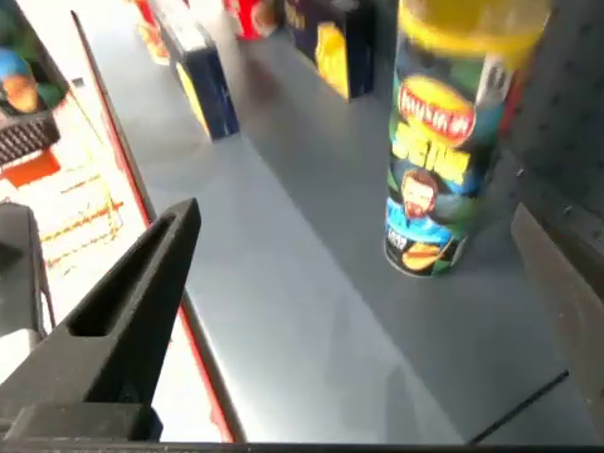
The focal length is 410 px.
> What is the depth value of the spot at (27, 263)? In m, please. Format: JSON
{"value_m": 0.488}
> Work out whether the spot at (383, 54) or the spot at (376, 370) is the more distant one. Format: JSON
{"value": "spot at (383, 54)"}
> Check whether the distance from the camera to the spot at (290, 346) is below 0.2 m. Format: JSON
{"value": false}
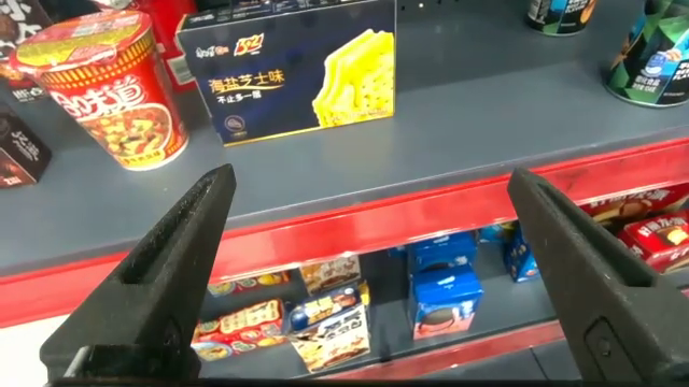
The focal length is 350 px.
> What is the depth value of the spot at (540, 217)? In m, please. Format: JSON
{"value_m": 0.104}
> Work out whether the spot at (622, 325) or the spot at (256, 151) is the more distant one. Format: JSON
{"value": "spot at (256, 151)"}
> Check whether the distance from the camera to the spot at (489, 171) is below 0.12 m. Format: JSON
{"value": false}
